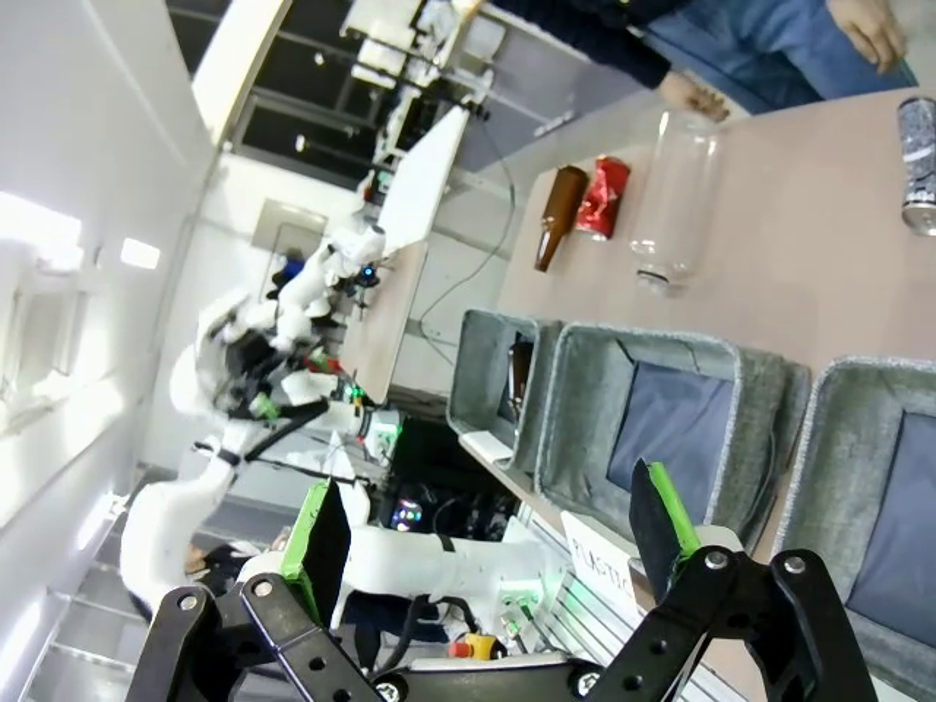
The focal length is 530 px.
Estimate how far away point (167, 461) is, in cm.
505.0
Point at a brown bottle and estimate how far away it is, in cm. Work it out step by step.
Position in the image: (571, 183)
Endpoints: (541, 271), (576, 167)
Span in the image = √((576 - 541)² + (271 - 167)²) = 110 px
True span ≈ 19.9 cm
Depth = focal length × true span / span in the image = 530 × 19.9 / 110 = 95.9 cm
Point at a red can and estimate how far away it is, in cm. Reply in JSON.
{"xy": [595, 218], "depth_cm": 77.7}
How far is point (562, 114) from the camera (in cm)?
294.5
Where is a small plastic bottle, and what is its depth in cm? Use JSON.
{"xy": [670, 227], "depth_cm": 66.3}
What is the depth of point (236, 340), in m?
0.717
